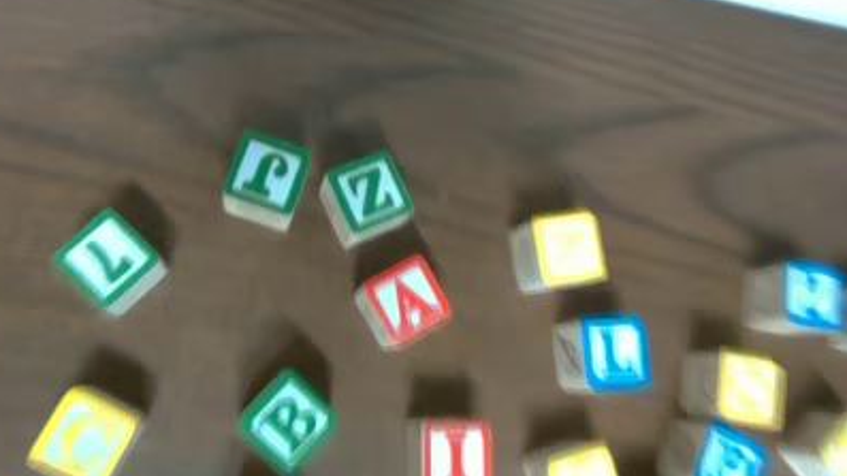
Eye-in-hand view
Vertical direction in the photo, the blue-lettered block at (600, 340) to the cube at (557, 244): up.
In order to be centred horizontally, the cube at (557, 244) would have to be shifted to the left.
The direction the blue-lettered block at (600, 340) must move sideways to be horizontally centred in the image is left.
